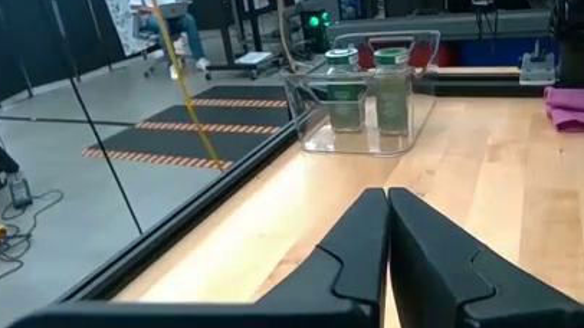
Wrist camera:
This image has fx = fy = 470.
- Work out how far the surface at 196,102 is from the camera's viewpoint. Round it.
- 426 centimetres
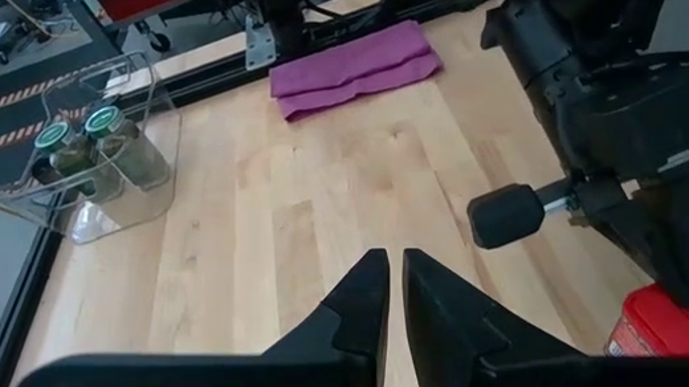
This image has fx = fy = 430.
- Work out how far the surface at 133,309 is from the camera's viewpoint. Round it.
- 47 centimetres
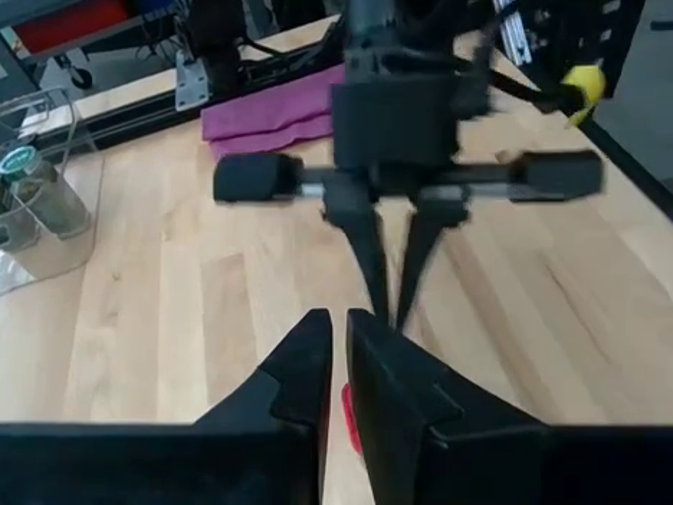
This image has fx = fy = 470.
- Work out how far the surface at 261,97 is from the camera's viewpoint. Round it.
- 65 centimetres
